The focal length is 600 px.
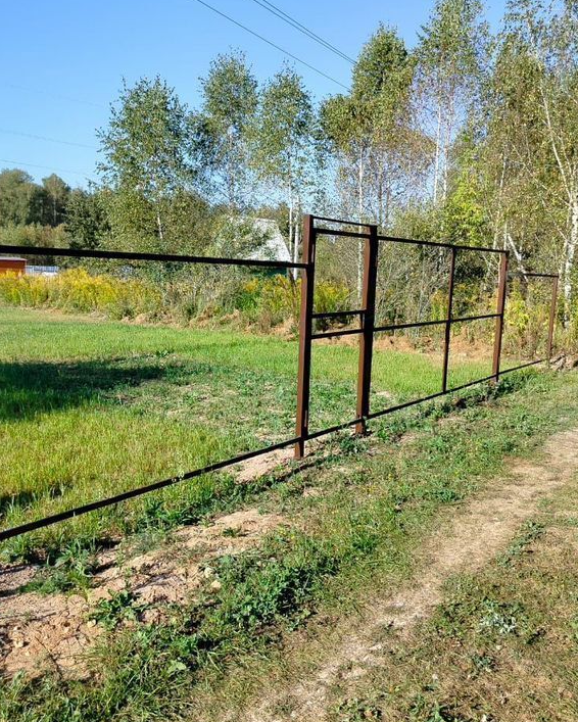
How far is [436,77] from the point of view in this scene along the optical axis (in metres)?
14.5

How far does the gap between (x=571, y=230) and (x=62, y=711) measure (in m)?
11.7

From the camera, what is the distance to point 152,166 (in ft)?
62.6

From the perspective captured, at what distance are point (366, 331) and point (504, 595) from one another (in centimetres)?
252

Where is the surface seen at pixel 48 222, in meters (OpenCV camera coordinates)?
(-20.77, -12.06, 52.58)

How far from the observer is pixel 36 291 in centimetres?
2053

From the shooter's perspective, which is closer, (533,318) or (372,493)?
(372,493)

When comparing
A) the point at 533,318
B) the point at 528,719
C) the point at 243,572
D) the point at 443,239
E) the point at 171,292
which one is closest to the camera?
the point at 528,719

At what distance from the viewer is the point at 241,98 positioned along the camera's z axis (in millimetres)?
20921

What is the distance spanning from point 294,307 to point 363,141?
17.2 feet

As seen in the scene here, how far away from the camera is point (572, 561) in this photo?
10.2 ft

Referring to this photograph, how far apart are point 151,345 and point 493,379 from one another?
6.13m

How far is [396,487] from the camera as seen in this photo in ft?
13.4

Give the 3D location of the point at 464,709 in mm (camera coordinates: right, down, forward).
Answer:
(586, 1160, 2024)

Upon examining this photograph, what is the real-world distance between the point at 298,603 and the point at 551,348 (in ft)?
28.6

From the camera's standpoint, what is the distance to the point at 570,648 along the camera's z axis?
7.77ft

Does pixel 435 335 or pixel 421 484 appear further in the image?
pixel 435 335

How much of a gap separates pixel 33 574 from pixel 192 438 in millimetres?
2125

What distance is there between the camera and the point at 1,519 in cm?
336

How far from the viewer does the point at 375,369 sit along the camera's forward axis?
8922mm

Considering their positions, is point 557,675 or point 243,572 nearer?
point 557,675

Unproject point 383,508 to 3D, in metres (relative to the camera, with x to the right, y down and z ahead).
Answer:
(0.58, 0.90, 3.71)

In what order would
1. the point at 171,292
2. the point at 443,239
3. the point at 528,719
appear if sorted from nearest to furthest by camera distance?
the point at 528,719, the point at 443,239, the point at 171,292
